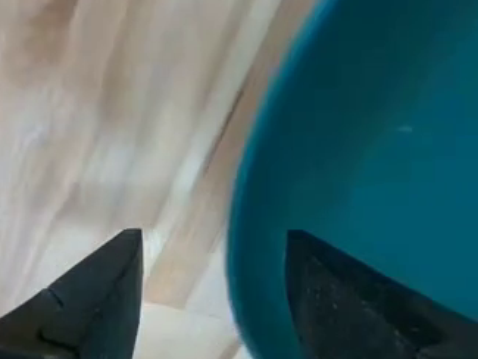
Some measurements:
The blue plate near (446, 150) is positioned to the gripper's right.
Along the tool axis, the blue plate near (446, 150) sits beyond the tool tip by 0.03 m.
